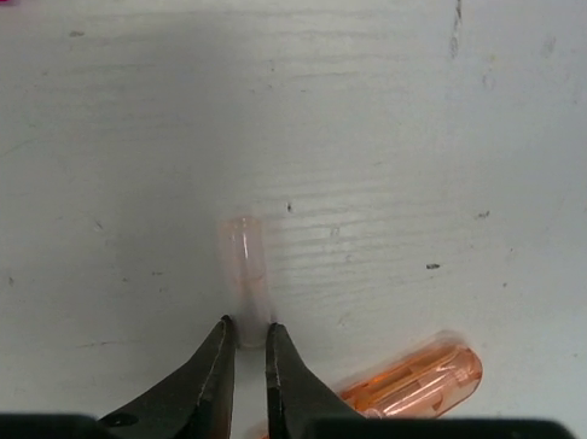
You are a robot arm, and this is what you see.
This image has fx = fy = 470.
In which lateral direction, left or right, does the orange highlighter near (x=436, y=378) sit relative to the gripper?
right
